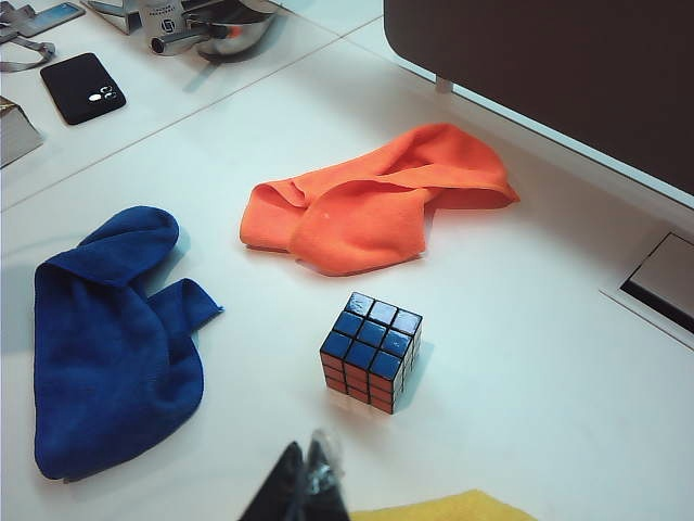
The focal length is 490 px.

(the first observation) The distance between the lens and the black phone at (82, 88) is 0.672 m.
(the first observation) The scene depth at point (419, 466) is 0.352 m.
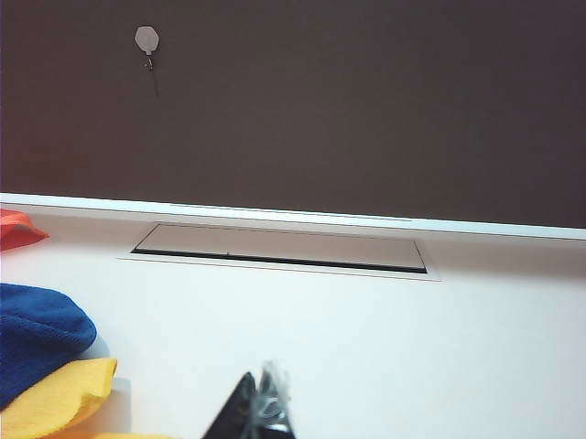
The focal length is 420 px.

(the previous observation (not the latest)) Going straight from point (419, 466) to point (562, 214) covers 0.292 m.
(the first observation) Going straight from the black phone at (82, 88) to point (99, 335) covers 0.426 m.
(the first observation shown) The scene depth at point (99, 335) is 0.407 m.
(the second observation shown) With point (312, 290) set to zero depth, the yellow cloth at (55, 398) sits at -0.199 m.
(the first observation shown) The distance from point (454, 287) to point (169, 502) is 0.283 m.
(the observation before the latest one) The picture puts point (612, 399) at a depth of 0.375 m.
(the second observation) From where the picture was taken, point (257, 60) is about 0.550 m away.
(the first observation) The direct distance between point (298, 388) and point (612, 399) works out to 0.240 m.
